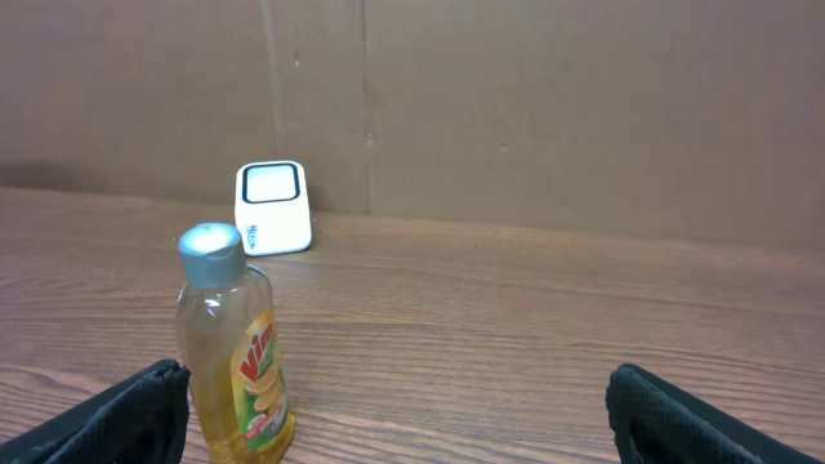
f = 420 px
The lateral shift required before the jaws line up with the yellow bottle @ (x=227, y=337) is 9.9 centimetres left.
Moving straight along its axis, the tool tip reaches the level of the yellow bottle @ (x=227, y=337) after 10.8 centimetres.
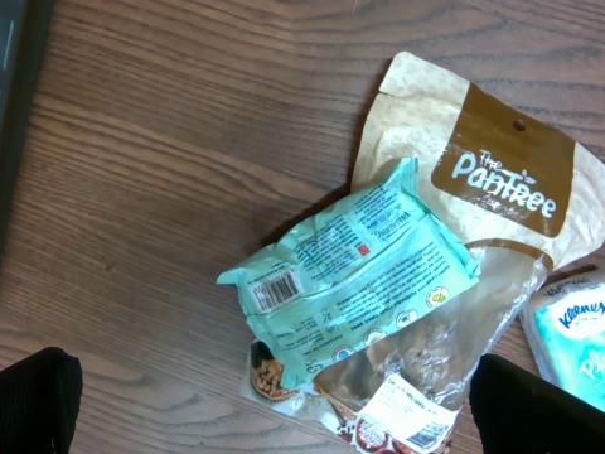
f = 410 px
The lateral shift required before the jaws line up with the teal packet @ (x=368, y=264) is 5.2 centimetres right.
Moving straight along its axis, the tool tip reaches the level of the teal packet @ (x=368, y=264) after 11.4 centimetres.
